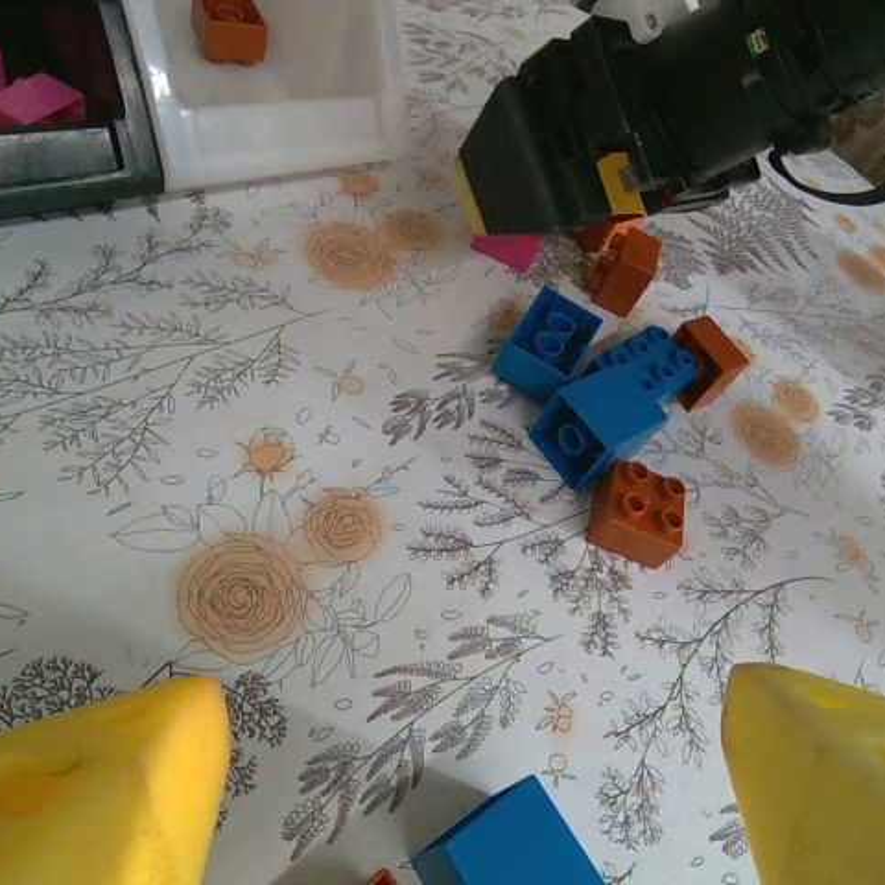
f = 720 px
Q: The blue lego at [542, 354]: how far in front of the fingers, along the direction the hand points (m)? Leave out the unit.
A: 0.223
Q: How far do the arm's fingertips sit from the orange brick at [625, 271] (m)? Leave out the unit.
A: 0.297
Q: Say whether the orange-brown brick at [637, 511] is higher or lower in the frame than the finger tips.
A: higher
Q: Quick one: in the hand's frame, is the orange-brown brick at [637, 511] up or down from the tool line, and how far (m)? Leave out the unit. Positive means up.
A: -0.068
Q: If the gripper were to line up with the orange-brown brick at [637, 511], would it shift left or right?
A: right
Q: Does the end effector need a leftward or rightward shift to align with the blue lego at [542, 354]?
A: right
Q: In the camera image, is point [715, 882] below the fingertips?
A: yes
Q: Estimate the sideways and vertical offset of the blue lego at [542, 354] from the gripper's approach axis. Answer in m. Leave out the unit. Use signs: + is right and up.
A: (0.032, -0.028)
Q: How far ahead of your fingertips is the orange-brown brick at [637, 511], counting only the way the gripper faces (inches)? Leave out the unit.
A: 6.4
